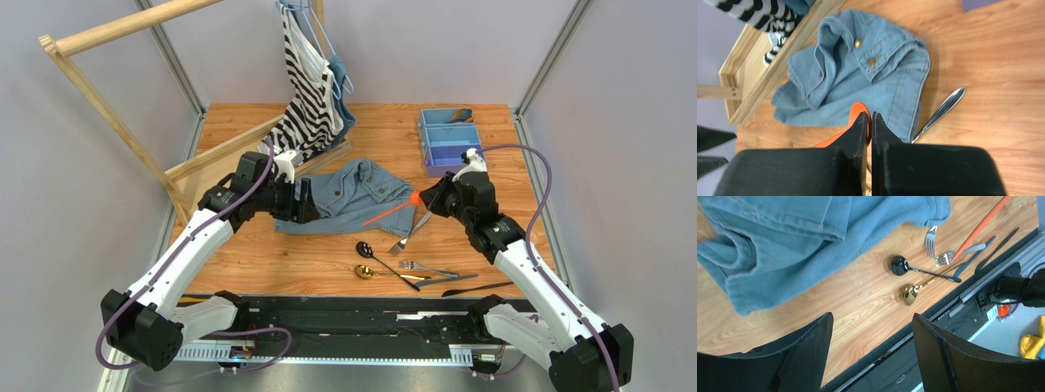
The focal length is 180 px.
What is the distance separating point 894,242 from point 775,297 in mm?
230

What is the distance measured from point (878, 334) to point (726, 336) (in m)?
0.249

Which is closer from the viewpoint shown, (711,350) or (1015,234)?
(711,350)

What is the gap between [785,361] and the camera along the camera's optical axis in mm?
69

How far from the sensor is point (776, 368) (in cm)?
6.2

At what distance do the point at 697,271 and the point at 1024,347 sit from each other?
0.867 m

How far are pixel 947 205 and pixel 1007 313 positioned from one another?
1.353ft

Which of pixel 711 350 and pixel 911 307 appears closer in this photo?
pixel 711 350

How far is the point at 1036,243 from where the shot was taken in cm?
56.4

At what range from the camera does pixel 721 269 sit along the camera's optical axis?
23.6cm

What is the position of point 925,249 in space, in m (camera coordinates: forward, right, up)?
(0.381, 0.113, 0.099)

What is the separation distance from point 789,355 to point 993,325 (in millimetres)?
606

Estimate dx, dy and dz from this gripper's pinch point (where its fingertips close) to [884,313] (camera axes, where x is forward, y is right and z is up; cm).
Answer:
(21.2, 2.3, -1.7)

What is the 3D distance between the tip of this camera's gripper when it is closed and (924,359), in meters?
0.054

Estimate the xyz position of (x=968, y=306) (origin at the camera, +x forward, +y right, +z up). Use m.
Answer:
(0.466, 0.252, -0.029)

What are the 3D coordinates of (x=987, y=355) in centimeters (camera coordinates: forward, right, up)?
(6.5, 4.2, -2.2)

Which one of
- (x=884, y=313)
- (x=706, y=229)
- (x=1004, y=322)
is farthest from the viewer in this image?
(x=1004, y=322)

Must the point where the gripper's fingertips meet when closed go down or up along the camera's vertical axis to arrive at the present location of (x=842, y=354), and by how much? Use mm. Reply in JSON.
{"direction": "down", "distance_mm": 93}

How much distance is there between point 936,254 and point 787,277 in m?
0.307

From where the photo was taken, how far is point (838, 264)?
0.276 meters

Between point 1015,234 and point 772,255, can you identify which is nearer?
point 772,255

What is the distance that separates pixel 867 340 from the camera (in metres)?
0.353

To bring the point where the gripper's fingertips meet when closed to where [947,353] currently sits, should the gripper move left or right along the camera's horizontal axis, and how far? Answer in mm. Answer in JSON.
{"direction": "right", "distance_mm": 34}

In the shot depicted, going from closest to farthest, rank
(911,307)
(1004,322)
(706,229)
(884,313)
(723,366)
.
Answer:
(723,366) → (706,229) → (884,313) → (911,307) → (1004,322)

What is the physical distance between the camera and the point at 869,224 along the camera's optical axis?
10.88 inches

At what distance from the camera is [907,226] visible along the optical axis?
353 mm

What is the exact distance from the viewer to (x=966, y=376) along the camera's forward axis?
0.205 ft
